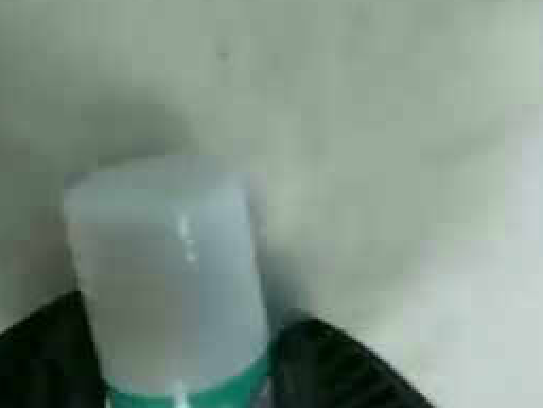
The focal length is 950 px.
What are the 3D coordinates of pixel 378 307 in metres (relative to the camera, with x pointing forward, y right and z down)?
(0.147, 0.016, 0.016)

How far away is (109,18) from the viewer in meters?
0.119

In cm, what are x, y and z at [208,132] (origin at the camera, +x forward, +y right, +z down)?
(13.0, -0.9, -1.0)

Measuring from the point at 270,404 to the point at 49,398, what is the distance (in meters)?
0.031

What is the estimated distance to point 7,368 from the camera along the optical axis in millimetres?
111

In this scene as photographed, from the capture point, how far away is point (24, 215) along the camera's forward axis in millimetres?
128

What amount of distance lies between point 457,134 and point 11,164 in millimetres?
63

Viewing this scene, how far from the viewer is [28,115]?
0.401 feet

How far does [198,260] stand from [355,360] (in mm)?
23

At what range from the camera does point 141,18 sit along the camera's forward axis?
0.395ft

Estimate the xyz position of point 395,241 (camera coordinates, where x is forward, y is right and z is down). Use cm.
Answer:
(14.3, 1.8, 0.5)

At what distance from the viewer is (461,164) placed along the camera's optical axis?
141 millimetres

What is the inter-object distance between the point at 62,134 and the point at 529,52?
6.5 cm

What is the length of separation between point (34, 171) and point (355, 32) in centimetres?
4.7

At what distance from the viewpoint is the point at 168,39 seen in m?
0.123

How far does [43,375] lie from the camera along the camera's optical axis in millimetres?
111

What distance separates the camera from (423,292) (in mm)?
148
